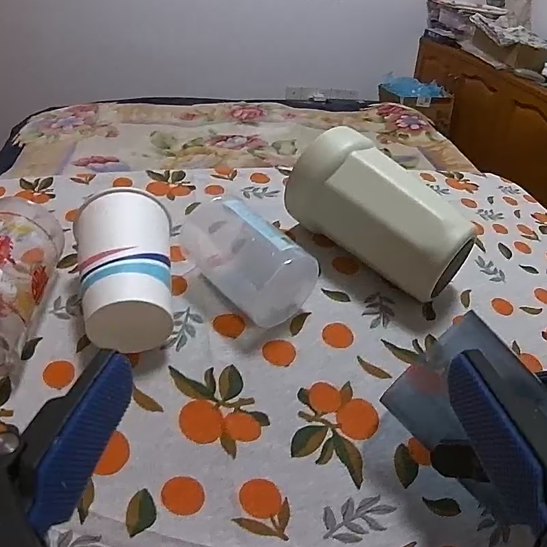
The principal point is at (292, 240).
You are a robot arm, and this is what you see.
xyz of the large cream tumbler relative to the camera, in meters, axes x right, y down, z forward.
(0.059, -0.011, 0.288)
